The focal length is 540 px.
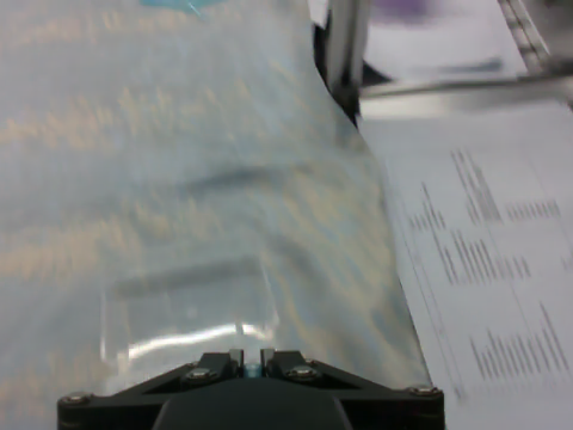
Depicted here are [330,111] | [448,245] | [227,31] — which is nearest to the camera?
[448,245]

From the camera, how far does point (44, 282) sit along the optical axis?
43.2cm

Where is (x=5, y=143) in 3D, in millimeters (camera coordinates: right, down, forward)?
(-268, -68, 505)

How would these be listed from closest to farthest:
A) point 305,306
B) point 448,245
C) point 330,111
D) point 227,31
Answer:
point 305,306, point 448,245, point 330,111, point 227,31

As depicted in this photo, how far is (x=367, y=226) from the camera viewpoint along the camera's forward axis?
17.98 inches

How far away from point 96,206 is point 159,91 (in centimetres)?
14.5

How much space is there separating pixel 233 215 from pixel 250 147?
7.6 cm

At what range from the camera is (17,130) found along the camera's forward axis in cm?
51.4

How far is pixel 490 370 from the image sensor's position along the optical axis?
40.4 cm

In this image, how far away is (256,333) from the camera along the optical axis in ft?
1.356

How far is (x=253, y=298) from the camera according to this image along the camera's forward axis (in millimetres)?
428

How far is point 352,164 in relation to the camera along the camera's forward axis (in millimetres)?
492

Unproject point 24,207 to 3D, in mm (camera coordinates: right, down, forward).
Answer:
(-232, -7, 469)

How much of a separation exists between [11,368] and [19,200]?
15.3 centimetres

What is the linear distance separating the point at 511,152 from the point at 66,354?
42.3cm

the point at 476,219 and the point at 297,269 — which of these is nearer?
the point at 297,269

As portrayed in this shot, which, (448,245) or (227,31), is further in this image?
(227,31)

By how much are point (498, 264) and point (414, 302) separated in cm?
8.0

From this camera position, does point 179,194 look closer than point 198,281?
No

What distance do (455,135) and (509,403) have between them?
0.245m

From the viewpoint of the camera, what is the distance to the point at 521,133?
525 mm

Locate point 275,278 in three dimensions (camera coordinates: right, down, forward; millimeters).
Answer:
(-9, 52, 437)

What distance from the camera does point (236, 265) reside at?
0.443m
